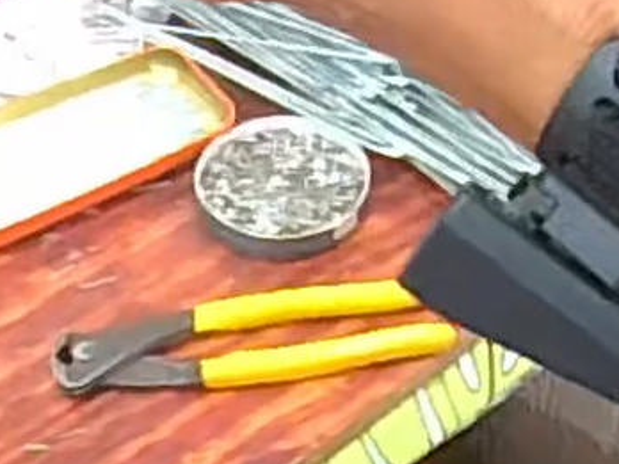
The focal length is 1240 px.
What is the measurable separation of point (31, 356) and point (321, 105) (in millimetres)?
192

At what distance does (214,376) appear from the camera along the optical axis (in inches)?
20.73

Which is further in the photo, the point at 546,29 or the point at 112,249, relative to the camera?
the point at 112,249

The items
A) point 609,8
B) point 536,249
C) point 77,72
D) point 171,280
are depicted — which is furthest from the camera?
point 77,72

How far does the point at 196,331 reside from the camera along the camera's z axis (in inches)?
21.14

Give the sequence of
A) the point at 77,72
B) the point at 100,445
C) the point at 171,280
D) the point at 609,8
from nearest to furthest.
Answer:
the point at 609,8
the point at 100,445
the point at 171,280
the point at 77,72

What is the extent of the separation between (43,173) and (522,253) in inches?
14.58

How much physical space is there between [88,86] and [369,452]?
0.811ft

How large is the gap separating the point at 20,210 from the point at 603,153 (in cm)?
39.7

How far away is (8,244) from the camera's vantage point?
581 millimetres

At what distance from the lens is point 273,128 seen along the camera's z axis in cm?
61.6

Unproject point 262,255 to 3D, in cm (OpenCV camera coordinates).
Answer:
(-2.2, 1.0, 57.2)

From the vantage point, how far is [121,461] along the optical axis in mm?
505

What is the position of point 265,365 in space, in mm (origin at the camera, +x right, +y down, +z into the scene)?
(-18, 56, 532)

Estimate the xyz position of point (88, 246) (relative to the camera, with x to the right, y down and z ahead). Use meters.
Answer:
(-0.103, 0.007, 0.580)

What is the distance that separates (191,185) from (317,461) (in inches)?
6.06

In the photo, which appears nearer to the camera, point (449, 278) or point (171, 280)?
point (449, 278)

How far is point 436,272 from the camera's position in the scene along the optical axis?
28.8cm

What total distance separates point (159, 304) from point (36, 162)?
4.25 inches

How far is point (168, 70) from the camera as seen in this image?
0.646m

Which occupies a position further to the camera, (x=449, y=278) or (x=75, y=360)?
(x=75, y=360)

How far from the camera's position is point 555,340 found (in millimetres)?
284

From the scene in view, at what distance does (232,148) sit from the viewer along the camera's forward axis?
1.999 feet
